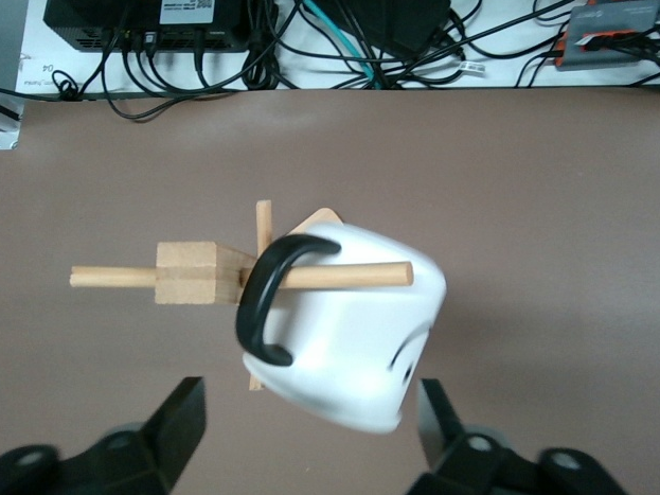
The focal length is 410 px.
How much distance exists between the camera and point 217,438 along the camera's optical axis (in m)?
0.480

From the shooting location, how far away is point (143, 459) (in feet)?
0.327

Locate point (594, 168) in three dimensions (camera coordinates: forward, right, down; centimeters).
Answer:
(47.8, 31.4, -9.4)

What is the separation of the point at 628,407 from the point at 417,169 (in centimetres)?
35.4

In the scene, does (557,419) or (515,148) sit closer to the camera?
(557,419)

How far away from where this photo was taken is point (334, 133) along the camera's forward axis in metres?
0.517

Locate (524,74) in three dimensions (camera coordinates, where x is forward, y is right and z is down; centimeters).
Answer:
(50.8, 24.5, -21.7)

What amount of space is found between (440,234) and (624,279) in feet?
0.698

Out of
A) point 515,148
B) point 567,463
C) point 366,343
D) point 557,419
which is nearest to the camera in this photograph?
point 567,463

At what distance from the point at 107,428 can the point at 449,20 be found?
2.177ft

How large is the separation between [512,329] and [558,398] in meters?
0.089

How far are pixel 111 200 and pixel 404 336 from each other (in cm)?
47.5

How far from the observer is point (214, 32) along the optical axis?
0.520 m

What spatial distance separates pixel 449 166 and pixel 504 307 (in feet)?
0.586

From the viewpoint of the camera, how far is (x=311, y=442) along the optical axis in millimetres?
468

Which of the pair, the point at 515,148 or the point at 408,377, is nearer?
the point at 408,377

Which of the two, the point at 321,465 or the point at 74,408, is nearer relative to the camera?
the point at 321,465

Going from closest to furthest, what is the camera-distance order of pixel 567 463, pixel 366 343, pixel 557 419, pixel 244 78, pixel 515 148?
pixel 567 463 < pixel 366 343 < pixel 557 419 < pixel 515 148 < pixel 244 78

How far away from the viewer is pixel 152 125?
1.786 feet

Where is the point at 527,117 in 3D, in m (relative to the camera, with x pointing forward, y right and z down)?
(0.494, 0.241, -0.159)

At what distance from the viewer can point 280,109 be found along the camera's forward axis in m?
0.528

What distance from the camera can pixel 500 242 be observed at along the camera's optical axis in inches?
18.79

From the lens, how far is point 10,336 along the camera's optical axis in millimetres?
525
